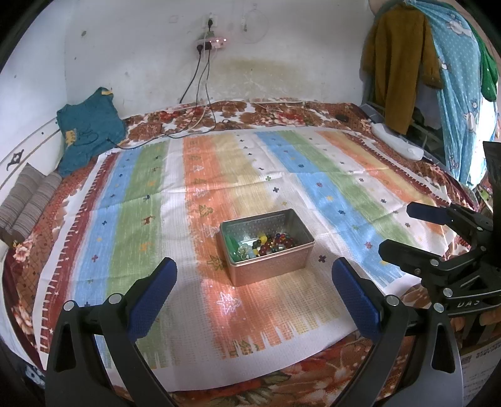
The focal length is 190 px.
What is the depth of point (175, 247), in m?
0.347
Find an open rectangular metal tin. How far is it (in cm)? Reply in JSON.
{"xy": [269, 269], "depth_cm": 29.8}
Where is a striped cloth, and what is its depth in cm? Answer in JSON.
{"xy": [219, 175], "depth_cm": 55.8}
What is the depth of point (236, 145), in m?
0.717
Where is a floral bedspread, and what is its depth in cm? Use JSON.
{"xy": [281, 113], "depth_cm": 102.3}
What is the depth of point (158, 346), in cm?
19.7
